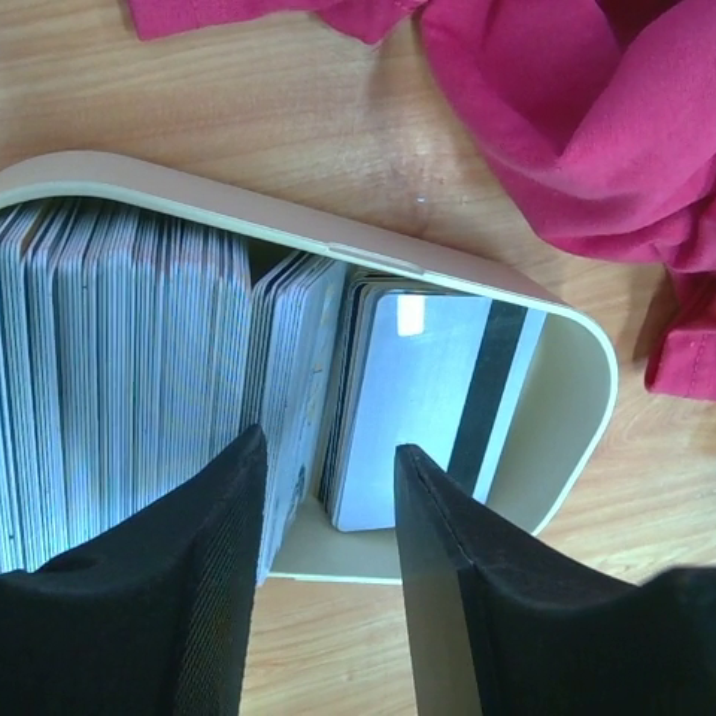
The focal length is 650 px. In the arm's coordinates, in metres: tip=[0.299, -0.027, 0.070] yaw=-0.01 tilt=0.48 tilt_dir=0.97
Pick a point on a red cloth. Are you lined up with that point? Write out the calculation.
Red cloth: at (713, 137)
Spot straight below the gripper: (312, 409)
Error right in the image: about 0.080 m
Error up in the image: about 0.067 m
Image right, in the arm's axes = (cos(yaw), sin(yaw)) = (cos(-0.01), sin(-0.01)) = (1.000, -0.010)
Image up, in the arm's axes = (-sin(yaw), cos(yaw)) = (0.010, 1.000)
Move = error right * image right + error up * image up = 0.080 * (1.000, -0.010) + 0.067 * (0.010, 1.000) = (0.081, 0.066) m
Goal = tip + move = (0.299, -0.027) + (0.081, 0.066) = (0.380, 0.039) m
Distance to move = sqrt(0.081^2 + 0.066^2) = 0.104 m
Lined up (within 0.02 m)? 0.104 >= 0.02, so no
